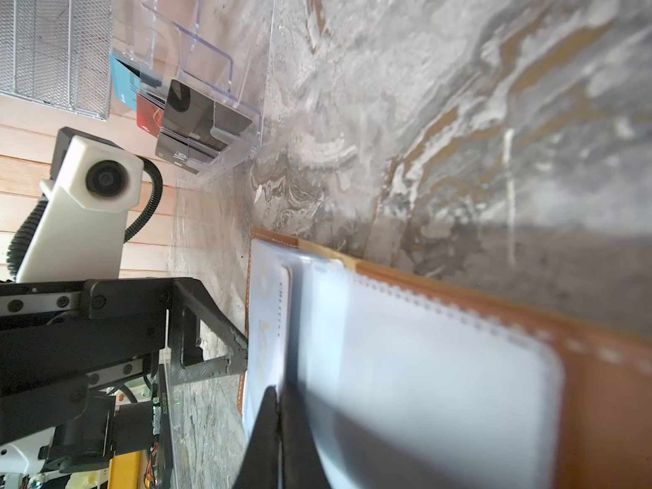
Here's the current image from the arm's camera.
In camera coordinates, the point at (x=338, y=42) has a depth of 116mm.
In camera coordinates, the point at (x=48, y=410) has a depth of 119mm.
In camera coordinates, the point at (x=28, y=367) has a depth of 118mm.
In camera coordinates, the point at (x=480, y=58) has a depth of 71mm.
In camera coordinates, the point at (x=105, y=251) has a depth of 150mm.
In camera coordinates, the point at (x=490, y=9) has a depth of 70mm.
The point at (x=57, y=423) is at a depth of 123mm.
